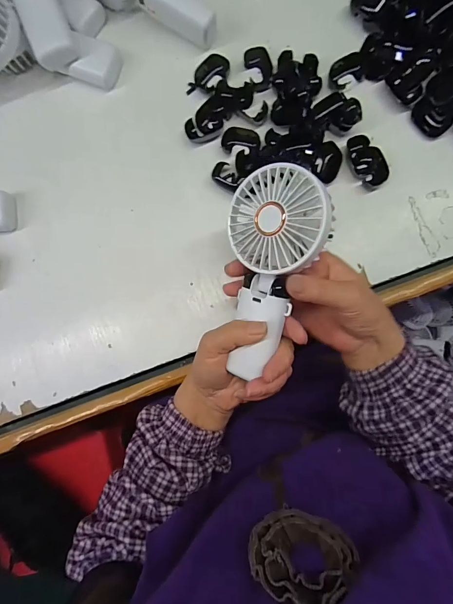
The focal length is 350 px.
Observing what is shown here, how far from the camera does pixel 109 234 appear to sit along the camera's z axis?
40.4 centimetres

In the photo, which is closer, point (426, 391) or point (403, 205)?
point (426, 391)

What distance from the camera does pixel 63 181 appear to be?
40.8 cm

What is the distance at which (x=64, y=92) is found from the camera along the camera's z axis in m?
0.407

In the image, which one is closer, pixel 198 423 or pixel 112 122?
pixel 198 423

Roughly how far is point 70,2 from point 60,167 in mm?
175

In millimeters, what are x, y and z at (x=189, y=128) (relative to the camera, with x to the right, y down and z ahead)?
(-41, -196, 389)

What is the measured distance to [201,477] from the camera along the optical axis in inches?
12.49

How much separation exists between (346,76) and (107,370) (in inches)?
16.88

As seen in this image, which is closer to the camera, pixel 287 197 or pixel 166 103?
pixel 287 197

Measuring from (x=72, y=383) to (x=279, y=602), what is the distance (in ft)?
0.961

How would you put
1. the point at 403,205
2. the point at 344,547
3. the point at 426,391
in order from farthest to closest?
1. the point at 403,205
2. the point at 426,391
3. the point at 344,547

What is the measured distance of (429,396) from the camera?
306 mm

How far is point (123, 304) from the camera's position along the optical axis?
39.9cm

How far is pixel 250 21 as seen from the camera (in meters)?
0.408

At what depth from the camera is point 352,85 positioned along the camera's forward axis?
0.388m

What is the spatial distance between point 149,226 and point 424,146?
316 millimetres

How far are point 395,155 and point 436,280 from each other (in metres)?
0.145

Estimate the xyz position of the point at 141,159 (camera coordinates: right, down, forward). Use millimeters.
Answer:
(-98, -165, 399)

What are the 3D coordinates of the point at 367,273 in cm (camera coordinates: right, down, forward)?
(15.3, -3.1, 37.7)

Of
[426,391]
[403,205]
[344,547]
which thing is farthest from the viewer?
[403,205]

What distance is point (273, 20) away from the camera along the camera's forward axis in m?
0.406

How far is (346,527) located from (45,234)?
42.3 cm
